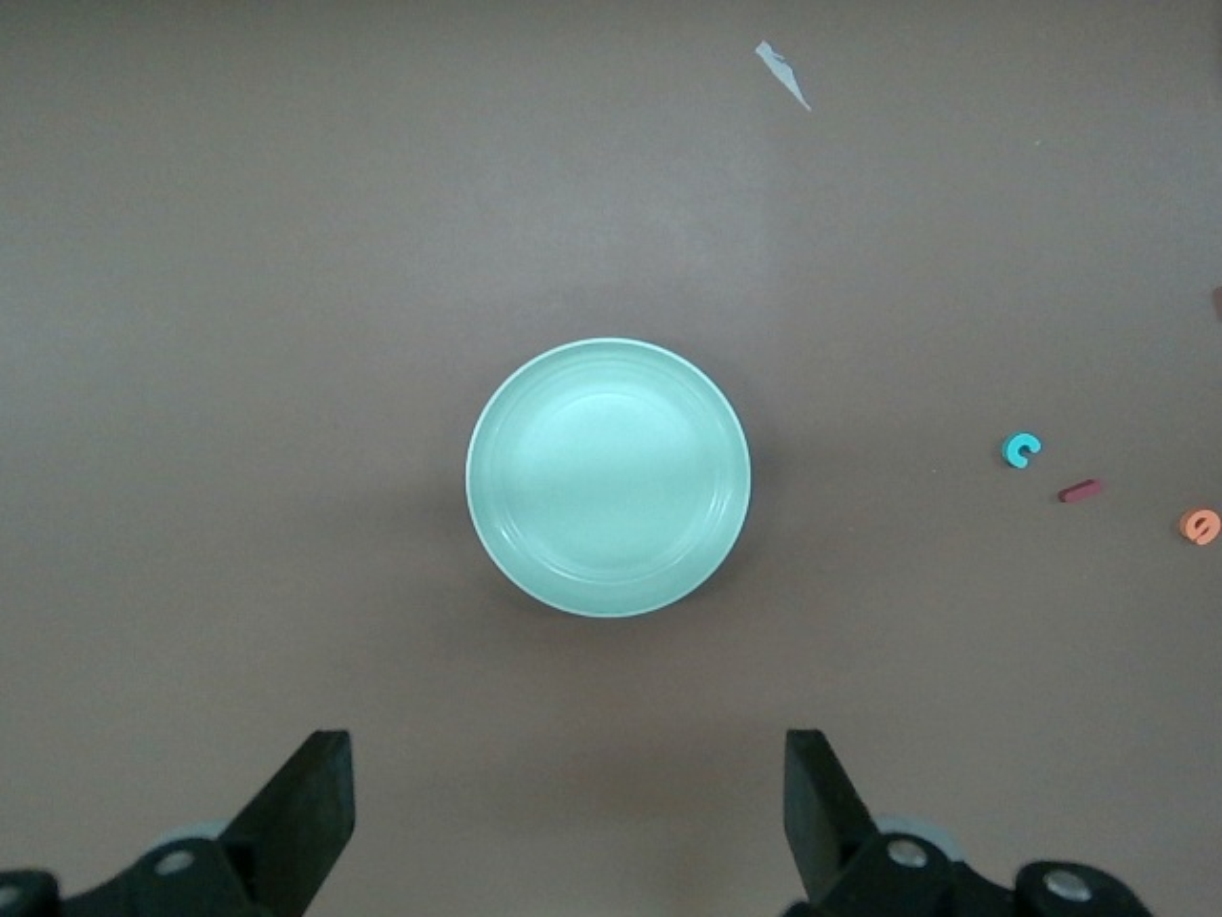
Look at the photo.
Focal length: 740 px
Q: width of the green plate?
A: 19.8 centimeters
Q: Depth to the green plate, please.
A: 53.7 centimeters
